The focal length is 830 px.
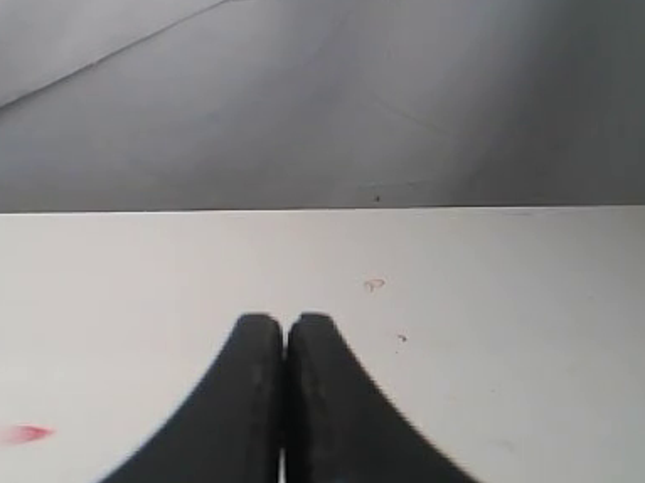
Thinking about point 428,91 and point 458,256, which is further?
point 428,91

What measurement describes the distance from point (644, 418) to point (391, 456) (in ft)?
1.431

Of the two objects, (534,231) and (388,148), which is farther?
(388,148)

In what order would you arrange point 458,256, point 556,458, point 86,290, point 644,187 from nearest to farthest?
point 556,458, point 86,290, point 458,256, point 644,187

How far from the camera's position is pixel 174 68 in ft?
2.902

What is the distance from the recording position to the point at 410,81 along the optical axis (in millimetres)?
910

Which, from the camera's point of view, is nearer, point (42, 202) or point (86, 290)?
point (86, 290)

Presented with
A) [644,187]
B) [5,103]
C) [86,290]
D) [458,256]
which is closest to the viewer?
[86,290]

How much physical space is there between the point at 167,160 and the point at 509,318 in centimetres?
50.1

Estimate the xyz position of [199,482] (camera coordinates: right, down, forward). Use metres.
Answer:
(-0.011, 0.021, 0.074)

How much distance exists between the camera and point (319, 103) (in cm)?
91.4

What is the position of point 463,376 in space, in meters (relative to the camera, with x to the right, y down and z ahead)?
(0.082, 0.078, 0.500)

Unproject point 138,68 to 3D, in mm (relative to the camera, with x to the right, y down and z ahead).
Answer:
(-199, -188, 882)

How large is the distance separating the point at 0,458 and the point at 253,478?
0.403 metres

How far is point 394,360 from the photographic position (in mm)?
512

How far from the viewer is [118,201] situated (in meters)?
0.953

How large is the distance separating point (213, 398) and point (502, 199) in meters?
0.918

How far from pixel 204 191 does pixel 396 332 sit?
1.536 ft

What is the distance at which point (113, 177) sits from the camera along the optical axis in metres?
0.939

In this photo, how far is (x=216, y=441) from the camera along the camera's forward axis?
0.082m

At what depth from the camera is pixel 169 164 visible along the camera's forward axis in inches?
36.86

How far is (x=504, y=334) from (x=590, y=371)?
55mm

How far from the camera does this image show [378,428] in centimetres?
8.5
